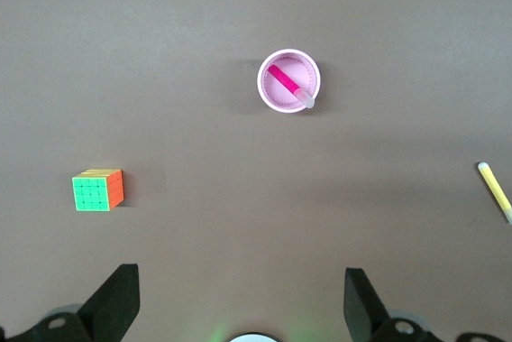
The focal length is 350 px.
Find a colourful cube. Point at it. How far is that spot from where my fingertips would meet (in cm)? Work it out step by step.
Where the fingertips would meet: at (241, 285), depth ≈ 16.4 cm
Colourful cube: at (97, 188), depth ≈ 59.1 cm
Forward = object depth - fingertip depth = 59.1 - 16.4 = 42.7 cm
Right of the fingertips ≈ -27.2 cm
Down from the fingertips ≈ -0.4 cm
Total distance = sqrt(forward^2 + right^2 + down^2) = sqrt(42.7^2 + (-27.2)^2 + (-0.4)^2) = 50.6 cm
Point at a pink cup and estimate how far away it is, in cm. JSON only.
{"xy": [294, 63], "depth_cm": 58.1}
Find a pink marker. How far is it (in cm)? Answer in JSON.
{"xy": [294, 88], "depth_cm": 52.0}
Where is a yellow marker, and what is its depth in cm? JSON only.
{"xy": [487, 172], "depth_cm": 60.5}
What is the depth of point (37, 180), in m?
0.653
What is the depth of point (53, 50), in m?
0.603
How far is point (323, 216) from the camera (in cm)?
64.4
